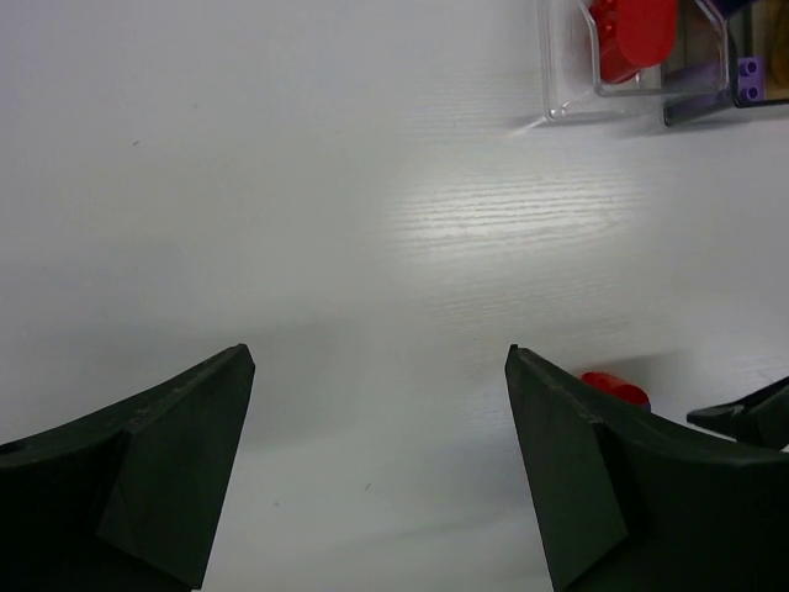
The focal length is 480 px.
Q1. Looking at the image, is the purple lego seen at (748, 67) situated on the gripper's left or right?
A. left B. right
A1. B

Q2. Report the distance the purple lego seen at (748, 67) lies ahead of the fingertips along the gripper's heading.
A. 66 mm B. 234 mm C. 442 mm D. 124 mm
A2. B

